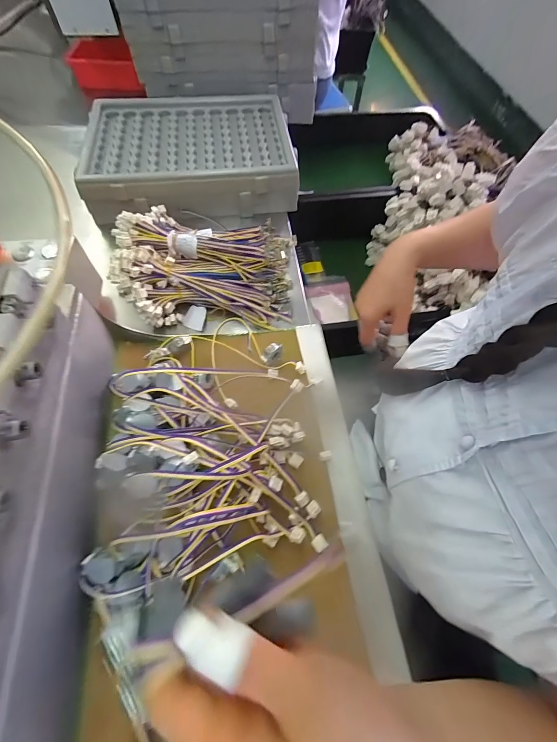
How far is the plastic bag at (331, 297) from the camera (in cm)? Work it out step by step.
Edges: (325, 275), (335, 323)
Physical size ≈ 13.3 cm
Size in pixels = √((335 - 325)² + (323 - 275)²) = 49 px
Focal length ≈ 310 px
Distance = focal length × physical size / size in pixels = 310 × 13.3 / 49 = 84.1 cm
